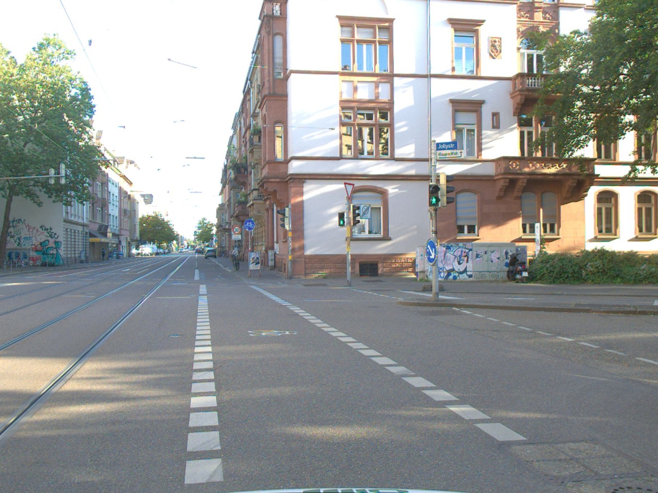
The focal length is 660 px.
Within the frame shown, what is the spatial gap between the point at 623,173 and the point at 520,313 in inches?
957

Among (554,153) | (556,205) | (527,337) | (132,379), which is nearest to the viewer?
(132,379)

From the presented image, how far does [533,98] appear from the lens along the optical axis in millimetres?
34635

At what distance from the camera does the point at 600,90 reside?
27150mm

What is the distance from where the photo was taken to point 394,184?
33.4 m

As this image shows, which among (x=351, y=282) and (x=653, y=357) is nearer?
(x=653, y=357)

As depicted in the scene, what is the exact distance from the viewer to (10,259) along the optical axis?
59.6 m

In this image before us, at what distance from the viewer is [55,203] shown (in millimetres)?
57966

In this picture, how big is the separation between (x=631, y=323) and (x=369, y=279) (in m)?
17.8

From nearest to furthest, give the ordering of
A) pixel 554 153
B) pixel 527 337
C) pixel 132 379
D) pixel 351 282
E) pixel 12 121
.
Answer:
pixel 132 379 < pixel 527 337 < pixel 351 282 < pixel 554 153 < pixel 12 121

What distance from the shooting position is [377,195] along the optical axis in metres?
33.4

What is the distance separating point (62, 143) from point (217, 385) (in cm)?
5714

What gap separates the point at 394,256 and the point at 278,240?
36.4 ft

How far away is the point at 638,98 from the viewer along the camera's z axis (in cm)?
2398

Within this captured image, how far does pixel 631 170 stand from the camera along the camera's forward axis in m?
30.4

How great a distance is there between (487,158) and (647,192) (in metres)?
9.65

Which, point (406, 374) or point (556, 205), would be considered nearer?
point (406, 374)

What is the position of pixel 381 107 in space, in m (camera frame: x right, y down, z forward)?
(2.66, -6.65, 33.31)

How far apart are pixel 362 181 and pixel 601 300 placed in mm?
16014

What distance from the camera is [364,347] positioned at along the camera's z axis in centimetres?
1002

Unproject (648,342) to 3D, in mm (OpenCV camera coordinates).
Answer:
(5145, 1477, 10761)

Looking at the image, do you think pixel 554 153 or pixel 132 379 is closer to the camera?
pixel 132 379

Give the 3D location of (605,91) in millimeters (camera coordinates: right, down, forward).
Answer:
(11095, -5924, 26777)
